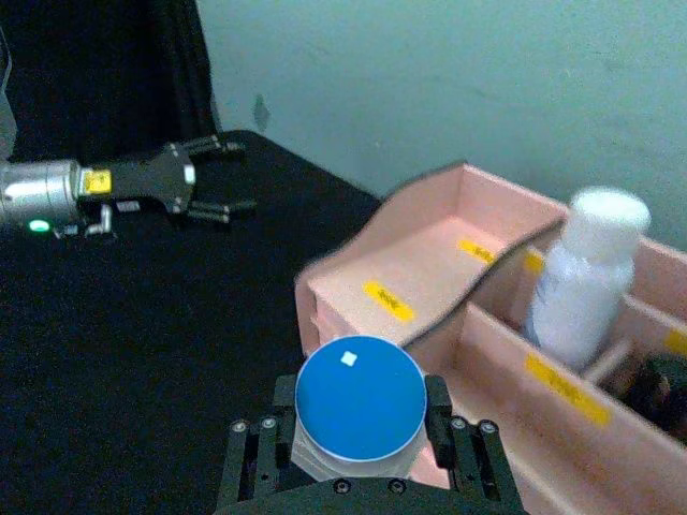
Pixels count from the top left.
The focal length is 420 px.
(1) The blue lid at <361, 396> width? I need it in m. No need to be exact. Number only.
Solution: 0.05
